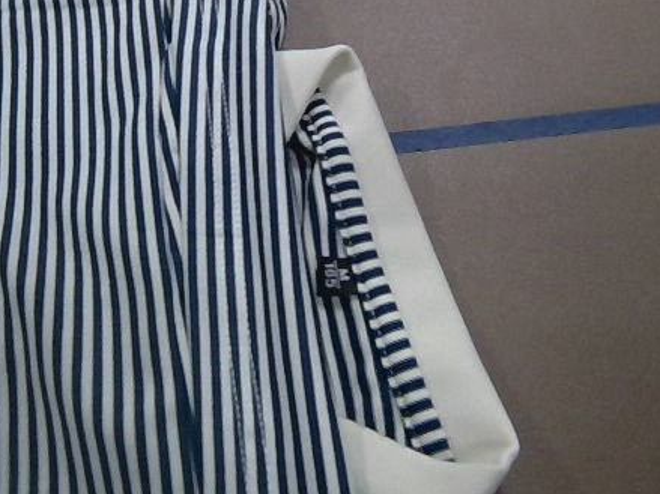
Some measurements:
The camera is separated from the spot at (427, 250) by 9.7 in.
The camera is separated from the spot at (653, 485) by 8.6 in.
The camera is separated from the spot at (349, 8) by 11.8 in.
The camera is separated from the spot at (181, 233) by 9.4 in.
The camera is separated from the spot at (11, 50) by 10.9 in.
